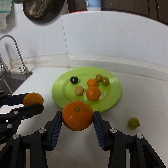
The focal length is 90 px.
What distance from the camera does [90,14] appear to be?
10.40 inches

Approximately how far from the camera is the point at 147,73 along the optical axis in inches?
12.79

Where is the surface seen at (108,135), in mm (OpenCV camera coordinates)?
(22, 44, 69)

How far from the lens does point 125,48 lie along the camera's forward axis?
31.2 centimetres

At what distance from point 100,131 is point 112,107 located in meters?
0.172

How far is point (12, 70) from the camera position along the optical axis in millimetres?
513

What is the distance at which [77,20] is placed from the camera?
0.290 meters

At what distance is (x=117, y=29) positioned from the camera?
0.276m

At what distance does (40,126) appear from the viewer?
0.196 meters

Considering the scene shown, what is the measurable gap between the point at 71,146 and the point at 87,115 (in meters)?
0.117

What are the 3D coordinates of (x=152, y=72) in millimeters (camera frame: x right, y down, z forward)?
(296, -54, 313)

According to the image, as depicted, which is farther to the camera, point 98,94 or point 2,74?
point 2,74

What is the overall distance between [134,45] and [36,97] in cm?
36.0

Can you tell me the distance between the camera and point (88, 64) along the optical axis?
391 millimetres

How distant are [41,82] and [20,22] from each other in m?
0.376

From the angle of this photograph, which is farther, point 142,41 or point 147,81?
point 147,81

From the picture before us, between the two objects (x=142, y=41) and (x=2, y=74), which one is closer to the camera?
(x=142, y=41)
